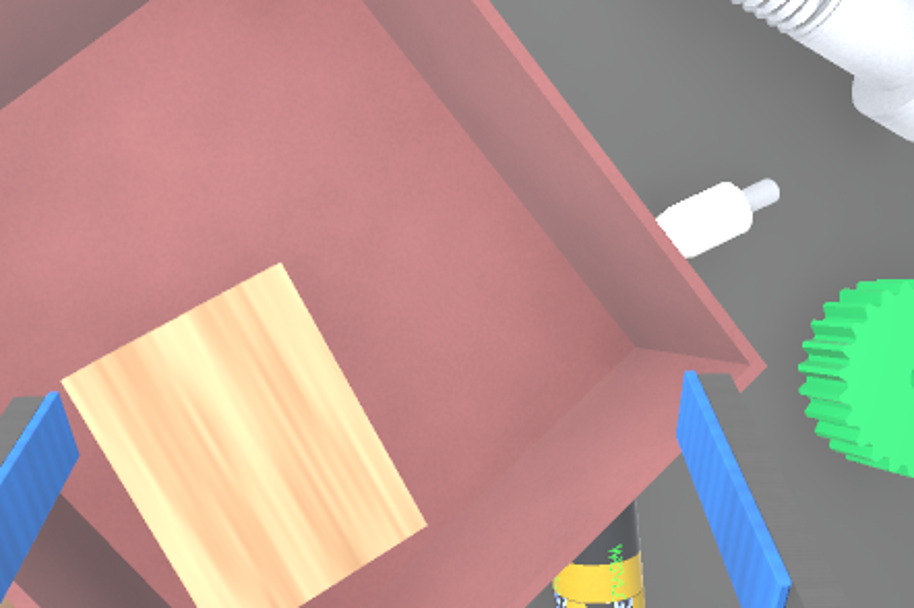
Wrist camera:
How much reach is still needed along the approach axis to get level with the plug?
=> 8 cm.
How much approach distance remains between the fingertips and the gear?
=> 7 cm.
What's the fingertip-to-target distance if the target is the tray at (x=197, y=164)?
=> 8 cm.
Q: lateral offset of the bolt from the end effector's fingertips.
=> Right: 9 cm.
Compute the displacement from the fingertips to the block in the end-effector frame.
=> Left: 2 cm / down: 2 cm / forward: 2 cm.
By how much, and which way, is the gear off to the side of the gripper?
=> Right: 10 cm.
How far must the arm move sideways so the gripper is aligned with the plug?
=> Right: 7 cm.
